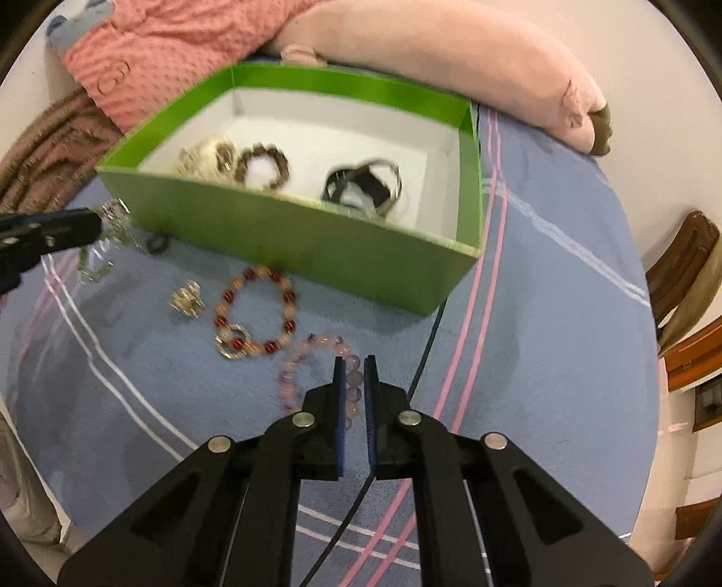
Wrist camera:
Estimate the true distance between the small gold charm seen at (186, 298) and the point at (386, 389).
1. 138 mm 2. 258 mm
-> 1
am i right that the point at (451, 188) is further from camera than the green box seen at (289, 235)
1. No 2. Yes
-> 2
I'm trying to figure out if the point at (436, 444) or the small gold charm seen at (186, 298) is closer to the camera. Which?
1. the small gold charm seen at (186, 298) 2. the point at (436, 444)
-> 2
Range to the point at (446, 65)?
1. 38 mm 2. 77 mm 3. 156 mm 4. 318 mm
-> 4
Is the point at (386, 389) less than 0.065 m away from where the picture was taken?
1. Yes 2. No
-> 2
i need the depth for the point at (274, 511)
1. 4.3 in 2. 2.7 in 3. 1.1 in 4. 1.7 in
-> 4
